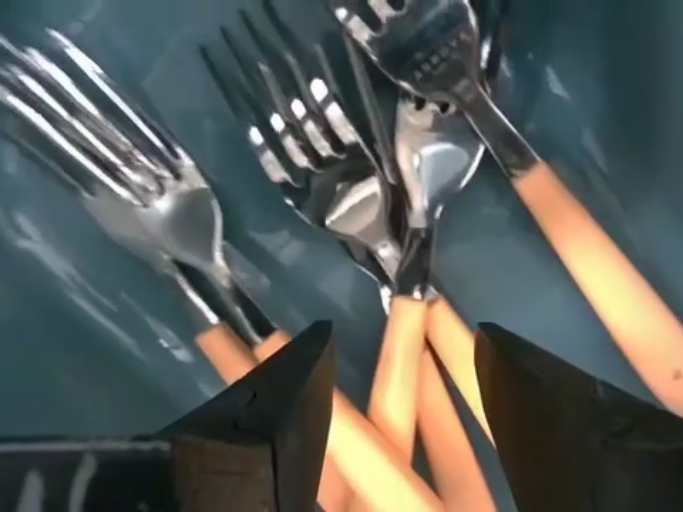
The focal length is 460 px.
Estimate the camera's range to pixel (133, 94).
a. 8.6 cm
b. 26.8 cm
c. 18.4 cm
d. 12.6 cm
d.
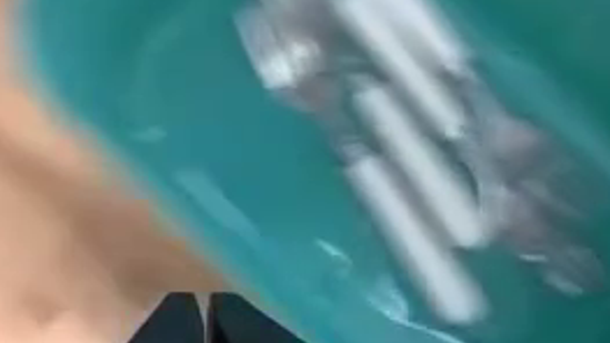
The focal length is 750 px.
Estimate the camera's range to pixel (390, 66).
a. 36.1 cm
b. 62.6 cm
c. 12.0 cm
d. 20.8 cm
a.
